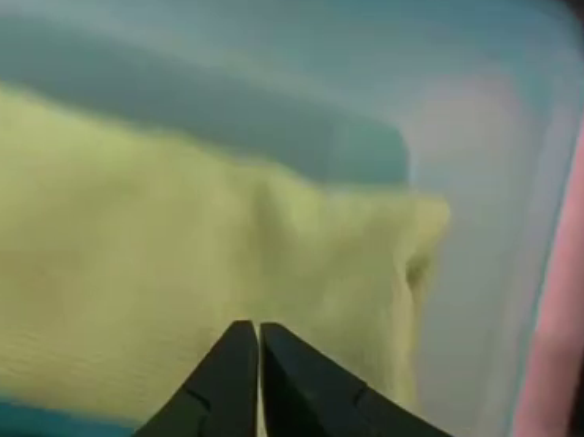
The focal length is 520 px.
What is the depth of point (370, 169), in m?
0.185
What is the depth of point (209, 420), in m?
0.066
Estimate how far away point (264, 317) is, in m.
0.141
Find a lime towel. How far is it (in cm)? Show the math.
Location: (112, 243)
Edges: (101, 414), (173, 135)
Size in the image = √((173 - 101)² + (414 - 135)²) = 288 px
True size ≈ 8.0 cm
Depth = focal length · true size / size in the image = 520 · 8.0 / 288 = 14.4 cm
